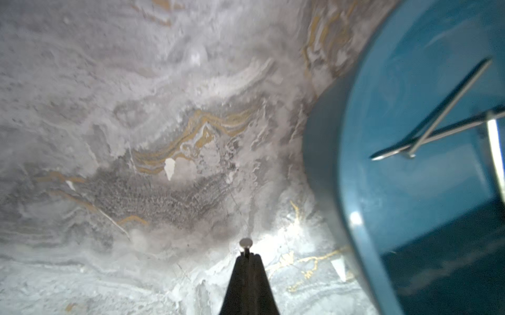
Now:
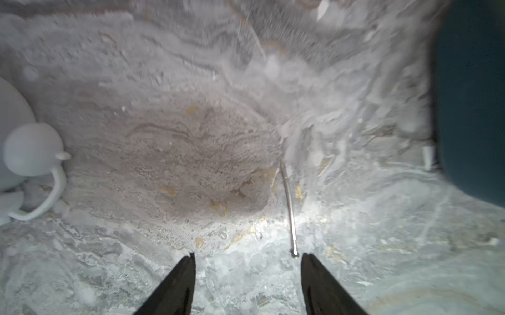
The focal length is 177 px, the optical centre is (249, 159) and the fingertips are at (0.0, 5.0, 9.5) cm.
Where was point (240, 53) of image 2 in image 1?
[99, 238]
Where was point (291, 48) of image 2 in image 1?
[151, 216]
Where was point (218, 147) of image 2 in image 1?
out of view
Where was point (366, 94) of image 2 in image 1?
[249, 232]
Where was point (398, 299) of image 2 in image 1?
out of view
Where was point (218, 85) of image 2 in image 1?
[89, 275]
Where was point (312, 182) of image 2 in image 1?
out of view
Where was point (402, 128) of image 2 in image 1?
[300, 252]
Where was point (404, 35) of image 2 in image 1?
[267, 163]
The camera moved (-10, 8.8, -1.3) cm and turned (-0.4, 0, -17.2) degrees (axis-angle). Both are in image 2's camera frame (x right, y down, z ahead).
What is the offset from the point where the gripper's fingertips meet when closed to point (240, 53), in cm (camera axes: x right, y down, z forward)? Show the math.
Same point in image 1: (99, 238)
Lens distortion: small
Without the rotation = (99, 238) rotated by (0.4, 0, 17.2) degrees = (83, 189)
Parallax in x = 83 - 240 = -157 px
Pixels from centre = 83 - 249 = -166 px
Depth = (focal length * move right - pixels from centre * move ahead) / parallax = (177 * (-10) - (-166) * (-1.3)) / (-157) = (-1770 - 215.8) / (-157) = -1985.8 / (-157) = 12.6 cm
Right of the camera: about -0.6 cm
Down from the camera: about -7.1 cm
From the fingertips = (right, down, depth) - fingertips = (-0.6, -7.1, 12.6) - (0.0, 5.0, 9.5) = (-0.6, -12.1, 3.1) cm
Between the fingers? no
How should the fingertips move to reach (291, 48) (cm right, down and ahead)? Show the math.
Same point in image 1: (151, 216)
Lens distortion: small
Without the rotation = (151, 216) rotated by (0.4, 0, 17.2) degrees = (139, 183)
Parallax in x = 139 - 291 = -152 px
Pixels from centre = 139 - 249 = -110 px
Depth = (focal length * move right - pixels from centre * move ahead) / parallax = (177 * (-10) - (-110) * (-1.3)) / (-152) = (-1770 - 143) / (-152) = -1913 / (-152) = 12.6 cm
Right of the camera: about 3.0 cm
Down from the camera: about -7.4 cm
From the fingertips = (right, down, depth) - fingertips = (3.0, -7.4, 12.6) - (0.0, 5.0, 9.5) = (3.0, -12.4, 3.1) cm
Between the fingers? no
